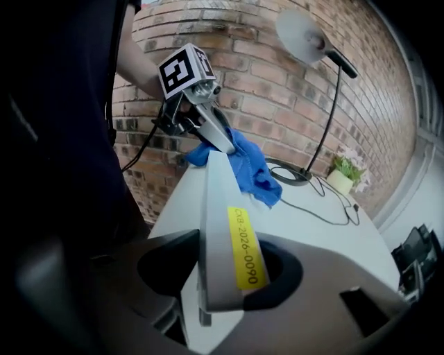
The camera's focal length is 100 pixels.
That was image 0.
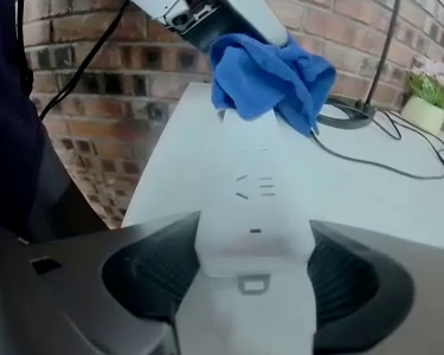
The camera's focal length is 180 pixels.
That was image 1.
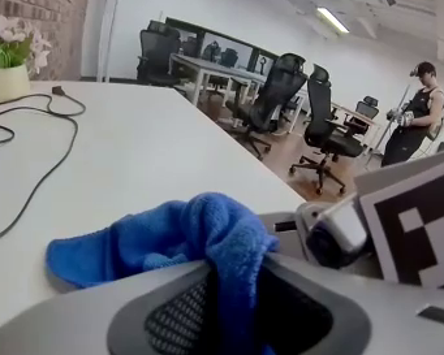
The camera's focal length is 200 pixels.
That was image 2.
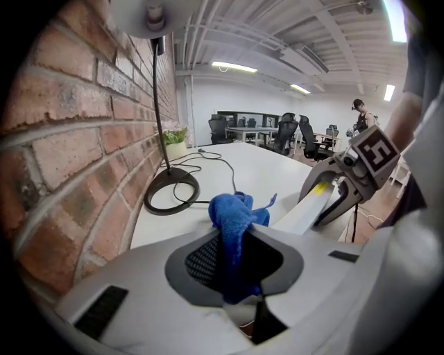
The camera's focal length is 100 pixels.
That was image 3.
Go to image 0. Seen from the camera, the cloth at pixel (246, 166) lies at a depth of 17.6 cm.
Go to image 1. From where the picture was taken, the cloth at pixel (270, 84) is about 16.7 cm away.
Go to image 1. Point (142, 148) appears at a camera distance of 45.7 cm.
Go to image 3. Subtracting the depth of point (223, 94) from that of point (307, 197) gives -303.5 cm.
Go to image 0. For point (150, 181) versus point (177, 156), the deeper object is point (150, 181).
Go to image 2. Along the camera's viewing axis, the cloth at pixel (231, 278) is 8.7 cm out.
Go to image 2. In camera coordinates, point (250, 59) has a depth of 382.8 cm.
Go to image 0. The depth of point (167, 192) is 49.0 cm.
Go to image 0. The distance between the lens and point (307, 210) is 17.8 cm.
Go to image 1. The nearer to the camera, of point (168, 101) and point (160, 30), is point (160, 30).
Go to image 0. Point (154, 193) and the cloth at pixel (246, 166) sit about 53.0 cm from each other.
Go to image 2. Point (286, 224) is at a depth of 12.0 cm.
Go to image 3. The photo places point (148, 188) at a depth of 24.1 cm.
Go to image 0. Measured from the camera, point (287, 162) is 36.3 cm away.
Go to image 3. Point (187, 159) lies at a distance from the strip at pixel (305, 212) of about 48.0 cm.
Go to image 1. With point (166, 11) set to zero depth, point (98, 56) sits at 16.5 cm.
